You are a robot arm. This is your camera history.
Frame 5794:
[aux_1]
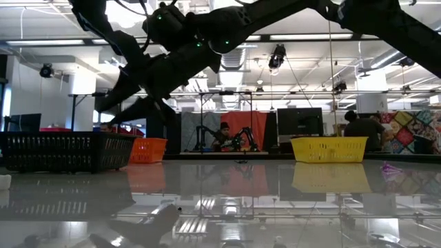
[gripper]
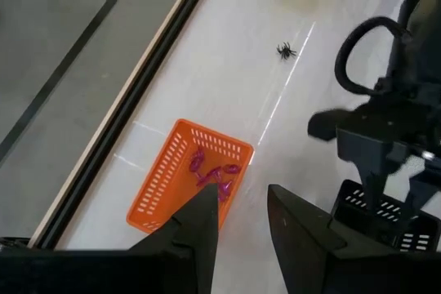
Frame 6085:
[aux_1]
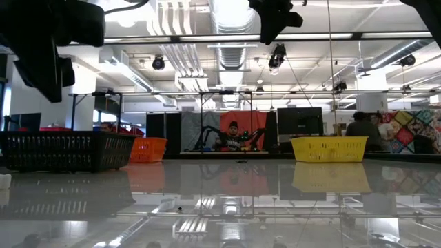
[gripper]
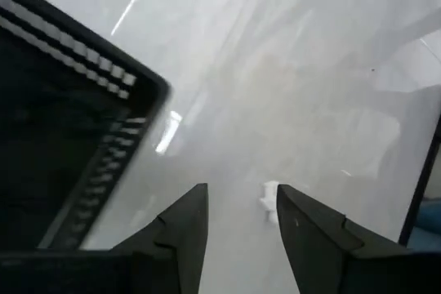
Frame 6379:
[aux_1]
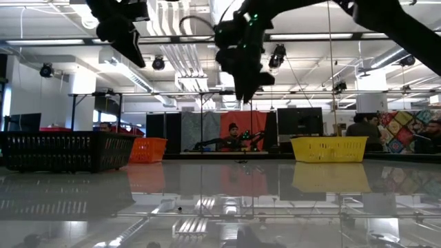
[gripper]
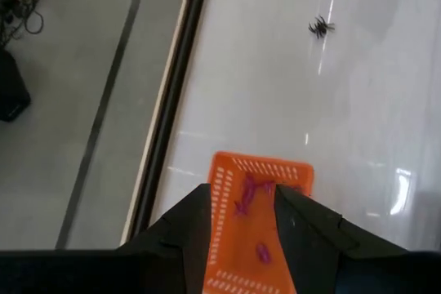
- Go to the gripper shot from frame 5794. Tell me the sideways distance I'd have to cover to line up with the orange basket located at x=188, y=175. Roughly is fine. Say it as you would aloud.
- left: two inches
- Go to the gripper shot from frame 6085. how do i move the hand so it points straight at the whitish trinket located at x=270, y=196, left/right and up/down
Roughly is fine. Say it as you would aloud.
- right: one inch and down: two inches
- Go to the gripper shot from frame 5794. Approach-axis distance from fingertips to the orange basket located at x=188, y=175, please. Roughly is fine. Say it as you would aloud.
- ten inches
